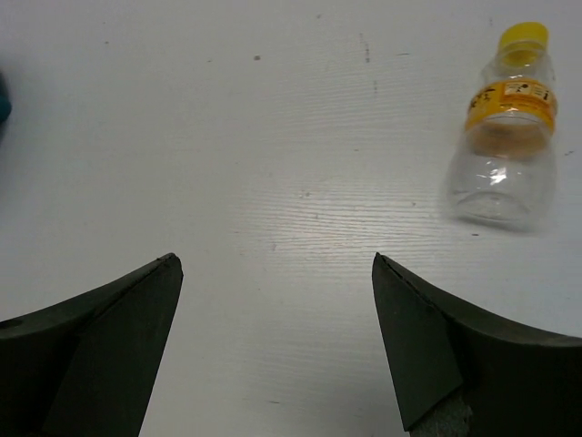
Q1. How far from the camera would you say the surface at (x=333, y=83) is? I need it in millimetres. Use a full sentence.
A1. The distance between the lens and the surface at (x=333, y=83) is 334 millimetres.

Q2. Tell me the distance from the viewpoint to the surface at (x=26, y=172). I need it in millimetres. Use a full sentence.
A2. The surface at (x=26, y=172) appears at a camera distance of 426 millimetres.

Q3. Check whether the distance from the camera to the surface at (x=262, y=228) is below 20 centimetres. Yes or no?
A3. no

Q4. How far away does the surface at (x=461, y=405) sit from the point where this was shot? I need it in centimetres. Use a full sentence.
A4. The surface at (x=461, y=405) has a depth from the camera of 7.3 centimetres.

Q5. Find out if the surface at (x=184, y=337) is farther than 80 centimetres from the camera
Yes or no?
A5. no

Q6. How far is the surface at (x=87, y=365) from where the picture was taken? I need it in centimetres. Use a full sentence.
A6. The surface at (x=87, y=365) is at a depth of 8.2 centimetres.

